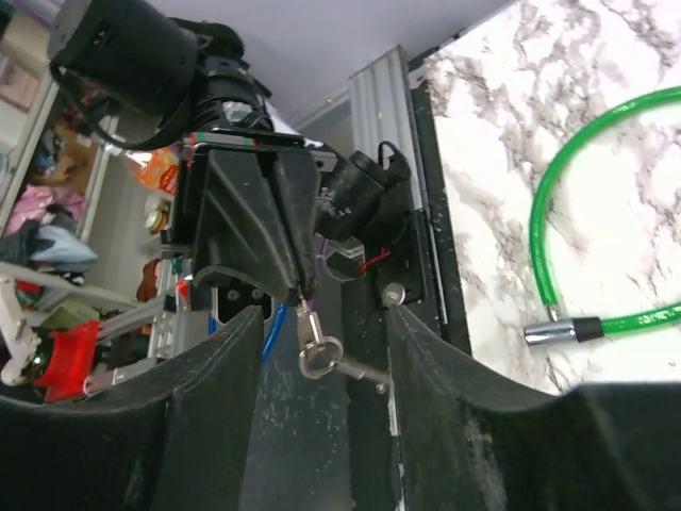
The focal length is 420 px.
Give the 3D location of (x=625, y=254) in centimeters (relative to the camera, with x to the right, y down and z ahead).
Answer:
(23.6, -0.2, 34.6)

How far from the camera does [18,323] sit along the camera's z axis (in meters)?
0.841

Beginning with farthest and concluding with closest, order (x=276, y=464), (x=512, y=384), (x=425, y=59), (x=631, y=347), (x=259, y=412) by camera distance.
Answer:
(x=425, y=59) > (x=259, y=412) > (x=276, y=464) > (x=631, y=347) > (x=512, y=384)

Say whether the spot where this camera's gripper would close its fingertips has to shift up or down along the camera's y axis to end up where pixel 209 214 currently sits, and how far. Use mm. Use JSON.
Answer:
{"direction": "up", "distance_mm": 42}

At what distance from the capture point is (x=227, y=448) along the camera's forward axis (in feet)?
0.311

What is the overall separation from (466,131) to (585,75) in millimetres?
129

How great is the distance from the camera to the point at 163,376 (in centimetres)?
8.3

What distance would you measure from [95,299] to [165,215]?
0.658 m

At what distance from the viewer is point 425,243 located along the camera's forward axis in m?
0.476

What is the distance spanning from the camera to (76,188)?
189.0cm

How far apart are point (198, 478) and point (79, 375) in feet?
3.064

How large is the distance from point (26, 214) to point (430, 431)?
2111 mm

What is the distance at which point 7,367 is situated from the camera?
2.701ft

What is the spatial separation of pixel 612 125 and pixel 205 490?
0.446 m

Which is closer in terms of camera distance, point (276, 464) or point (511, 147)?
point (511, 147)

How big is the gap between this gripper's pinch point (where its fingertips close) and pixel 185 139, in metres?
0.113

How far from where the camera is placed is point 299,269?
0.536 feet

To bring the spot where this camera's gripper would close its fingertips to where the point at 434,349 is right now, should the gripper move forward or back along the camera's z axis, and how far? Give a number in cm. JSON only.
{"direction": "back", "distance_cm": 5.2}

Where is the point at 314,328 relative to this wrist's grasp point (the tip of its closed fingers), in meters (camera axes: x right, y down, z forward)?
(-0.005, 0.007, 0.007)

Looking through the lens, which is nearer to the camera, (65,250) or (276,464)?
(276,464)

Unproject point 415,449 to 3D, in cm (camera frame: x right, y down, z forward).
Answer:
(1.6, 4.2, 9.2)

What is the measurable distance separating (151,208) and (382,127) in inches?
86.89

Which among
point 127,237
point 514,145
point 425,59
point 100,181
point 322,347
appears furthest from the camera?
point 127,237

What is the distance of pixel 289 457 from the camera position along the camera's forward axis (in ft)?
1.622

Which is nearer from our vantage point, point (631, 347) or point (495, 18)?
point (631, 347)

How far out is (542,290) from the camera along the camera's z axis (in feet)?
1.193

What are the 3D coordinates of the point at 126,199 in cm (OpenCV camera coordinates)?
(-125.6, -33.6, 240.0)
